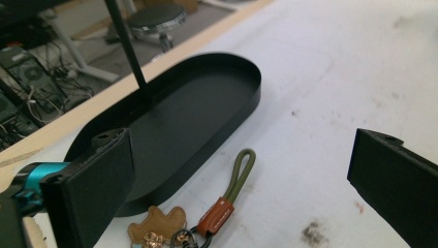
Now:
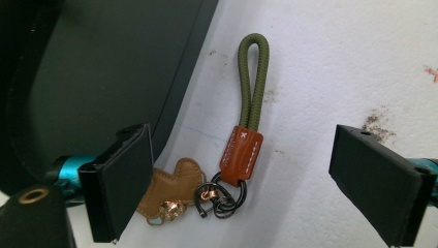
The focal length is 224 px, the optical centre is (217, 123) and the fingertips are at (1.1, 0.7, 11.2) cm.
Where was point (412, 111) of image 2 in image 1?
[343, 228]
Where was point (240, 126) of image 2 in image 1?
[222, 197]
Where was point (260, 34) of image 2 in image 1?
[253, 150]
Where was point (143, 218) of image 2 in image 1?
[129, 241]
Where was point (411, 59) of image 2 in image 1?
[346, 193]
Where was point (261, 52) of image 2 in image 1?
[250, 159]
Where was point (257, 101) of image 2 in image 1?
[239, 185]
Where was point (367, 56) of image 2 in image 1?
[317, 183]
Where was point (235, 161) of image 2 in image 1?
[210, 219]
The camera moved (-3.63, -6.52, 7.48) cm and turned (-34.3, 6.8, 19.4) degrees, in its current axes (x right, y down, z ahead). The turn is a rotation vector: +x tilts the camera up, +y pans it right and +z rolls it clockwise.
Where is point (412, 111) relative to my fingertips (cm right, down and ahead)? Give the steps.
Same point in image 1: (343, 228)
Lens distortion: small
Corrected for the turn = (343, 228) rotated by (34.3, -6.8, -19.4) degrees = (309, 49)
Parallax in x = 309 - 412 = -103 px
Pixels from centre = 309 - 217 = 92 px
Depth = (focal length * move right - pixels from centre * move ahead) / parallax = (224 * (-3.63) - 92 * 7.48) / (-103) = (-813.12 - 688.16) / (-103) = -1501.28 / (-103) = 14.6 cm
Right of the camera = (x - centre x) * depth / focal length = (412 - 217) * 14.6 / 224 = 12.7 cm
Down from the camera = (y - centre y) * depth / focal length = (111 - 123) * 14.6 / 224 = -0.8 cm
Offset = (right, down, depth) - fingertips = (12.7, -0.8, 14.6) - (1.1, 0.7, 11.2) = (11.6, -1.5, 3.4) cm
Between the fingers? no
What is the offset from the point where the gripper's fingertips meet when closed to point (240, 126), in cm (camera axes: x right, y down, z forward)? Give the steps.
Same point in image 1: (222, 197)
Lens distortion: small
Corrected for the turn = (222, 197) rotated by (34.3, -6.8, -19.4) degrees = (196, 60)
Parallax in y = 60 - 126 = -66 px
Pixels from centre = 60 - 123 = -63 px
Depth = (focal length * move down - pixels from centre * move ahead) / parallax = (224 * (-6.52) - (-63) * 7.48) / (-66) = (-1460.48 - (-471.24)) / (-66) = -989.24 / (-66) = 15.0 cm
Right of the camera = (x - centre x) * depth / focal length = (240 - 217) * 15.0 / 224 = 1.5 cm
Down from the camera = (y - centre y) * depth / focal length = (126 - 123) * 15.0 / 224 = 0.2 cm
Offset = (right, down, depth) - fingertips = (1.5, 0.2, 15.0) - (1.1, 0.7, 11.2) = (0.4, -0.5, 3.8) cm
Between the fingers? no
